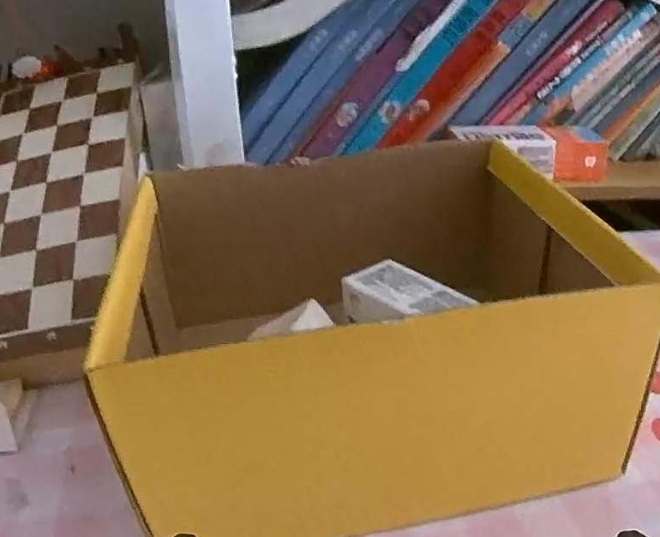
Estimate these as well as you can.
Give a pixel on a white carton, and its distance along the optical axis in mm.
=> (403, 295), 367 millimetres
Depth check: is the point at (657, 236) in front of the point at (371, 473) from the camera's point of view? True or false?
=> false
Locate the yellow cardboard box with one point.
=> (373, 393)
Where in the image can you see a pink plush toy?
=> I don't see the pink plush toy anywhere in the frame.
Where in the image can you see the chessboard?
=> (43, 204)
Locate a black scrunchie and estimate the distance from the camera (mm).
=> I can't tell, because I don't see any black scrunchie.
